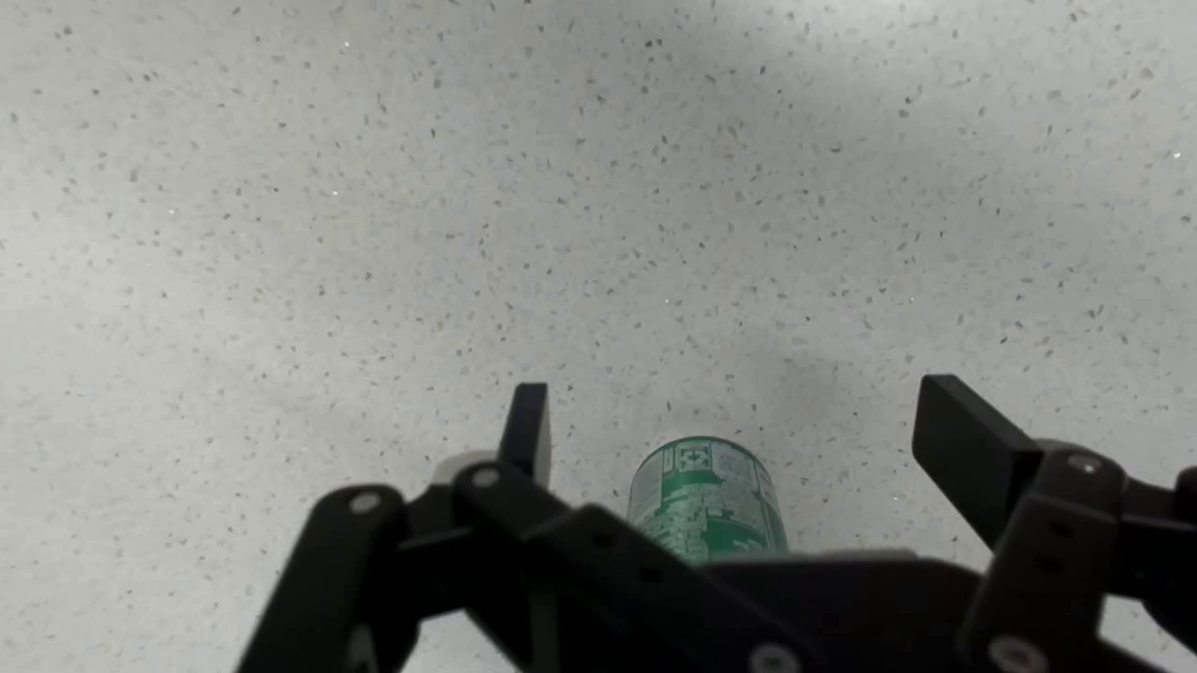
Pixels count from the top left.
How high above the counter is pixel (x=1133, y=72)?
Its height is 0.0cm.

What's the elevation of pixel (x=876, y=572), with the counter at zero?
Its height is 16.7cm.

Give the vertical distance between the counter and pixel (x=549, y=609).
It's 17.0cm up.

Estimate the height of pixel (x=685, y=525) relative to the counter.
Its height is 6.3cm.

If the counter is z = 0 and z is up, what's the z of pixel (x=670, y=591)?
Its height is 17.9cm.

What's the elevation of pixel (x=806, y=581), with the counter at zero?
It's 17.0cm up.

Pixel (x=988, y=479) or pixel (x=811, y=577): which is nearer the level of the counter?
Pixel (x=988, y=479) is lower.

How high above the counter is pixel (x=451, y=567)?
Its height is 15.8cm.

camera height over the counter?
It's 24.6cm up.

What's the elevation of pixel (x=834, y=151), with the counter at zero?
It's 0.0cm up.

